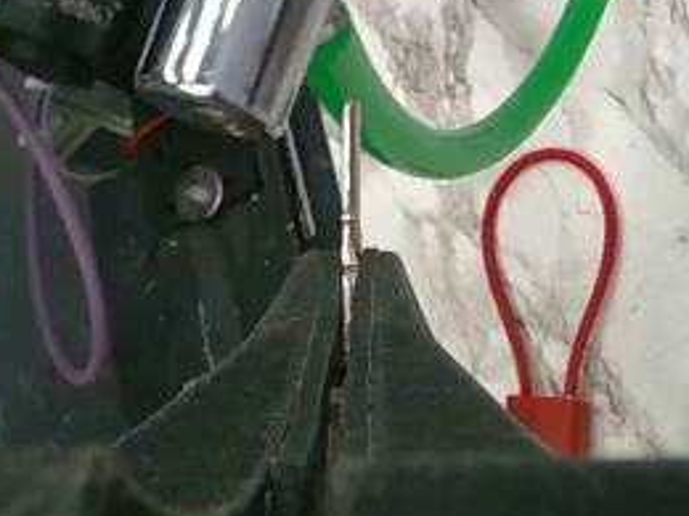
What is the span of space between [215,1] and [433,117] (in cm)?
36.9

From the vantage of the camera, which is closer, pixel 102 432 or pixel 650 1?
pixel 650 1

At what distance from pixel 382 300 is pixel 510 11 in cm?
39.1

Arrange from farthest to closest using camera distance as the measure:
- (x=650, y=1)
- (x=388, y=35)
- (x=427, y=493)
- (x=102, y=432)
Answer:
(x=102, y=432), (x=388, y=35), (x=650, y=1), (x=427, y=493)

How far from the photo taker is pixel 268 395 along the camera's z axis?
9.3 centimetres

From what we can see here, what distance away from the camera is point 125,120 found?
0.590m

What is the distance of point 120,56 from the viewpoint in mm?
509

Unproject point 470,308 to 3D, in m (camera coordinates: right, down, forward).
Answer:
(0.057, 0.022, 0.472)

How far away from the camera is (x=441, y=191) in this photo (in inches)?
19.20

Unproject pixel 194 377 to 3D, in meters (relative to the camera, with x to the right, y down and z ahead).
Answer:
(-0.075, 0.059, 0.541)

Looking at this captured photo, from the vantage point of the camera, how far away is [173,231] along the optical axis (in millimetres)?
563

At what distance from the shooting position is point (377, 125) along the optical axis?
0.204 metres

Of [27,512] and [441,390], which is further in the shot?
[441,390]

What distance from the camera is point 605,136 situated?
1.477ft

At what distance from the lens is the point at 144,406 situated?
1.825 feet

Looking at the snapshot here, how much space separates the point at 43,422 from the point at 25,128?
0.545ft

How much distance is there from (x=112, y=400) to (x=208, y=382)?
48.6 centimetres

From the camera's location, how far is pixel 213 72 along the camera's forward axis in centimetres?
13.3

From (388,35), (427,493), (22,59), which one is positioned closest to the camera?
(427,493)

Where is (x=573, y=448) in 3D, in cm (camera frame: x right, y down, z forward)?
(9.2, 7.5, 42.3)

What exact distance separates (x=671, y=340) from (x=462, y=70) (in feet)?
0.527

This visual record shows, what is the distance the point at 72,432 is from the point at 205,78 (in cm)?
47.8

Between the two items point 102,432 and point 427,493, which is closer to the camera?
point 427,493
